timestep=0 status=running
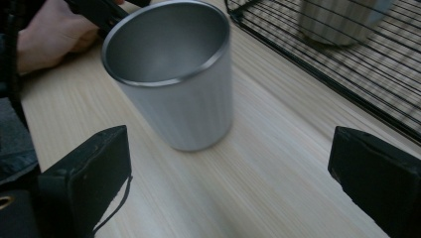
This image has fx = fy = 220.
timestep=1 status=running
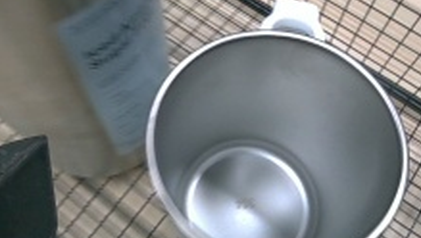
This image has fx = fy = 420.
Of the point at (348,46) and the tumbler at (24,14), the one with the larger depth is the point at (348,46).
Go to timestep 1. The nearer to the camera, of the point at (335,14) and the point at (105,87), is the point at (105,87).
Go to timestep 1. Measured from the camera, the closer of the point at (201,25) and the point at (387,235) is the point at (387,235).
